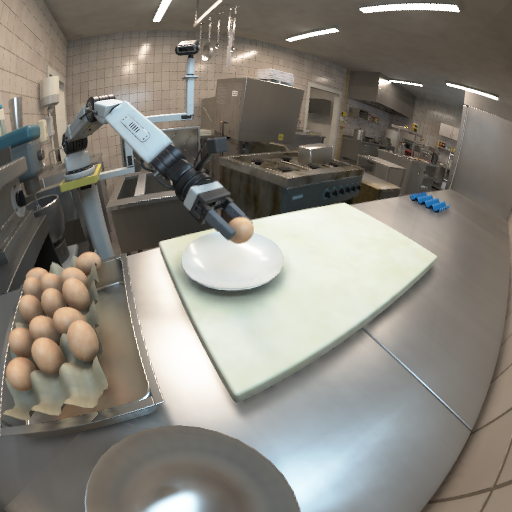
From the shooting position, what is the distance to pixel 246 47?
327.5 centimetres

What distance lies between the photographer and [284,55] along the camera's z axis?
3.696 metres

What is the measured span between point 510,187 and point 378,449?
2660 millimetres

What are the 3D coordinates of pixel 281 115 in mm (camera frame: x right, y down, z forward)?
(273, -1505, 2185)

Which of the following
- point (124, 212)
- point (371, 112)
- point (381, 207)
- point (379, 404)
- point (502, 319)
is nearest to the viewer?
point (379, 404)

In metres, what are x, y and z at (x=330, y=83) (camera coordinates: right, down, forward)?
(1.891, -4.379, 4.599)

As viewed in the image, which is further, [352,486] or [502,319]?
[502,319]

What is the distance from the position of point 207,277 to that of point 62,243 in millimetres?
1243

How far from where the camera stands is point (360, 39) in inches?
95.37

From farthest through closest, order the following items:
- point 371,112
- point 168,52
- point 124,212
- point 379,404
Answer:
point 371,112
point 168,52
point 124,212
point 379,404

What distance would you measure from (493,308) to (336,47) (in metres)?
5.108

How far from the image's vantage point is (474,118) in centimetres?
130.0

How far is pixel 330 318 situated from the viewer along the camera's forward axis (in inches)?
14.01

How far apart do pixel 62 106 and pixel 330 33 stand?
444.8cm

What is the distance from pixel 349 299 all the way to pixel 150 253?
45.9 cm

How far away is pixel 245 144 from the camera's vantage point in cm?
240.6

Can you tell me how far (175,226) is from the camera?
1314 millimetres

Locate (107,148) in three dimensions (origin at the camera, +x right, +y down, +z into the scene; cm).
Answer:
(-254.1, -184.0, 314.5)

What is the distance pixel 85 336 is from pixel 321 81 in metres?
6.356

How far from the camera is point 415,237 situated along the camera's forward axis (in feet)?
2.321

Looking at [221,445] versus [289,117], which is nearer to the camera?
[221,445]

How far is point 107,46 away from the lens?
2118 mm

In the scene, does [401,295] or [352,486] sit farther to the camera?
[401,295]
